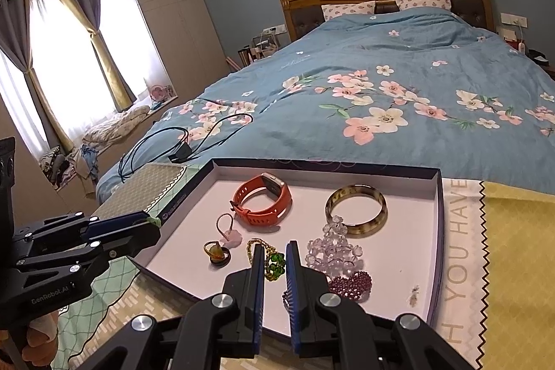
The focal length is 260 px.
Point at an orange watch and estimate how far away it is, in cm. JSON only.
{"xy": [263, 218], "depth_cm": 26.5}
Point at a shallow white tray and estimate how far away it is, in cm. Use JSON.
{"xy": [403, 254], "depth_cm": 19.7}
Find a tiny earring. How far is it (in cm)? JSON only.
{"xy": [233, 237], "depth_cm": 26.6}
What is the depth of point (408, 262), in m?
0.19
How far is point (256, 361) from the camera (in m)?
0.17
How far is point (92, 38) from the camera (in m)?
1.71
